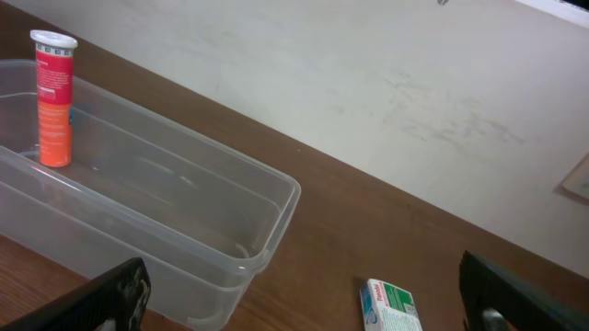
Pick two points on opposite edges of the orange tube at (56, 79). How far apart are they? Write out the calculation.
Physical size ≈ 14.2 cm
Endpoints: (53, 33), (63, 165)
Size in the image = √((63 - 53)² + (165 - 33)²) = 132 px
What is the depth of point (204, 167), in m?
0.311
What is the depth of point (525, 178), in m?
0.575
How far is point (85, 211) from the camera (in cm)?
20.2
